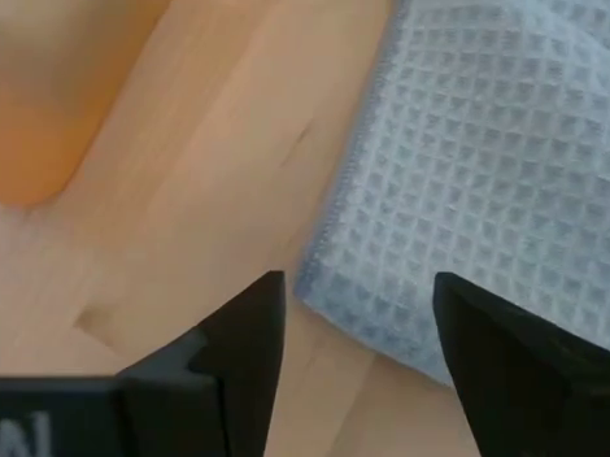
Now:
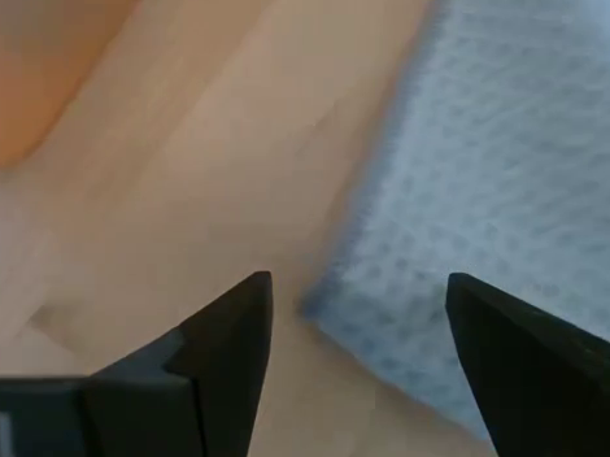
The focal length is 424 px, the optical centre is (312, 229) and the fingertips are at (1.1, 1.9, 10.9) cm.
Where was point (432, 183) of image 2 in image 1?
[397, 177]
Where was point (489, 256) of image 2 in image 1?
[451, 235]
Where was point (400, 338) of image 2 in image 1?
[376, 310]
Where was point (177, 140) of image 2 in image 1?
[185, 160]
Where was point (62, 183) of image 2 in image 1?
[95, 207]
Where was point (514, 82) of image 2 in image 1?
[459, 84]
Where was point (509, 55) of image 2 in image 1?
[454, 62]
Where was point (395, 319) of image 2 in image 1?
[371, 295]
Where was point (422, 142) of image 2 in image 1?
[386, 143]
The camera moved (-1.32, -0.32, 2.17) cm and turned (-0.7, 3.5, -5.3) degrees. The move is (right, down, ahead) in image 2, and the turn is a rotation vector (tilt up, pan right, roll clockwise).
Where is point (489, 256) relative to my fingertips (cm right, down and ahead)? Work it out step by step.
In image 1: (451, 235)
Lens distortion: small
With the camera's turn undone = (451, 235) rotated by (0.7, -3.5, 5.3) degrees = (422, 241)
Parallax in x = 422 - 489 = -67 px
Pixels from centre = 422 - 312 = 110 px
Depth = (focal length · move right - pixels from centre · move ahead) / parallax = (424 · (-1.32) - 110 · 2.17) / (-67) = (-559.68 - 238.7) / (-67) = -798.38 / (-67) = 11.9 cm
Right of the camera = (x - centre x) · depth / focal length = (489 - 312) · 11.9 / 424 = 5.0 cm
Down from the camera = (y - centre y) · depth / focal length = (256 - 229) · 11.9 / 424 = 0.8 cm
From the fingertips = (right, down, depth) - fingertips = (5.0, 0.8, 11.9) - (1.1, 1.9, 10.9) = (3.9, -1.1, 1.0) cm
If I closed now, would that point be between the fingertips? maybe
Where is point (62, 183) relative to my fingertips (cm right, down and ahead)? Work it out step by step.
In image 1: (95, 207)
Lens distortion: small
With the camera's turn undone = (95, 207) rotated by (0.7, -3.5, 5.3) degrees = (64, 179)
Parallax in y = 179 - 183 = -4 px, too small to triangulate
Estimated depth ≈ 12.5 cm
Right of the camera = (x - centre x) · depth / focal length = (62 - 312) · 12.5 / 424 = -7.4 cm
Down from the camera = (y - centre y) · depth / focal length = (183 - 229) · 12.5 / 424 = -1.4 cm
From the fingertips = (right, down, depth) - fingertips = (-7.4, -1.4, 12.5) - (1.1, 1.9, 10.9) = (-8.5, -3.3, 1.6) cm
If I closed now, would that point be between the fingertips? no
